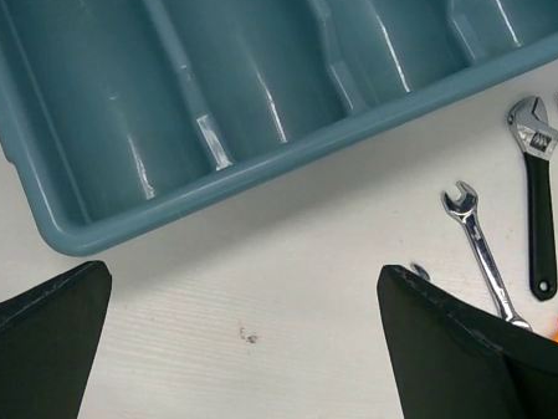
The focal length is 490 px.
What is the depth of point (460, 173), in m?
0.45
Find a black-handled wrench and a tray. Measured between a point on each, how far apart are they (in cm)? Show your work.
Black-handled wrench: at (537, 138), depth ≈ 44.9 cm
Tray: at (170, 60), depth ≈ 37.0 cm
Gap across the image ≈ 33.0 cm
Depth gap = 44.9 − 37.0 = 7.9 cm
Distance = √(gap across the image² + depth gap²) = √(33.0² + 7.9²) = 33.9 cm
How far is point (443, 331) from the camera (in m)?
0.10
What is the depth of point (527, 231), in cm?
44.0
